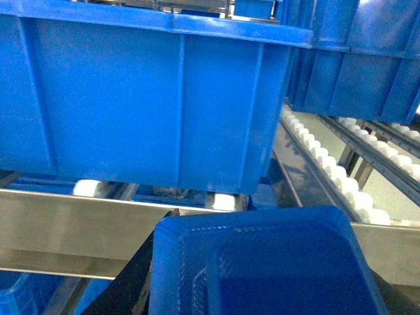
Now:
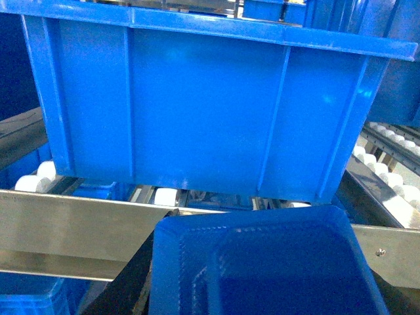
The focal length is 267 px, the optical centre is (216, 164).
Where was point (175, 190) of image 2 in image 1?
[98, 181]
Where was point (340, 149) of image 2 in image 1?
[254, 141]
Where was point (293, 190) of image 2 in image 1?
[214, 182]
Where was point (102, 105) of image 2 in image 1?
[12, 98]
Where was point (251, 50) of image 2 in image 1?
[147, 40]
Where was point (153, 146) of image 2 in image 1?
[69, 138]
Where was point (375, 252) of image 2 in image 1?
hidden
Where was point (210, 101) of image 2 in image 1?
[117, 92]
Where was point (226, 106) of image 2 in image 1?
[132, 98]
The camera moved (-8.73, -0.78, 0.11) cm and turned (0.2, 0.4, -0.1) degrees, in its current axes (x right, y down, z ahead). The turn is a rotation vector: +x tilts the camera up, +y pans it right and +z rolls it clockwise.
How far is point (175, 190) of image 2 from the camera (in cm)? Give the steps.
Match in image 1: (98, 181)
Lens distortion: small
Without the rotation = (98, 181) rotated by (-0.2, -0.4, 0.1) degrees = (96, 182)
Shift in x = 96 - 175 = -79 px
Pixels from centre = 96 - 216 = -120 px
Depth = (focal length · move right - pixels from centre · move ahead) / shift = (267 · (-8.73) - (-120) · 0.11) / (-79) = (-2330.91 - (-13.2)) / (-79) = -2317.71 / (-79) = 29.3 cm
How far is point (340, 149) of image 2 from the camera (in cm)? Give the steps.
Match in image 1: (254, 141)
Lens distortion: small
Without the rotation = (254, 141) rotated by (-0.2, -0.4, 0.1) degrees = (252, 142)
Shift in x = 252 - 340 = -88 px
Pixels from centre = 252 - 216 = 36 px
Depth = (focal length · move right - pixels from centre · move ahead) / shift = (267 · (-8.73) - 36 · 0.11) / (-88) = (-2330.91 - 3.96) / (-88) = -2334.87 / (-88) = 26.5 cm
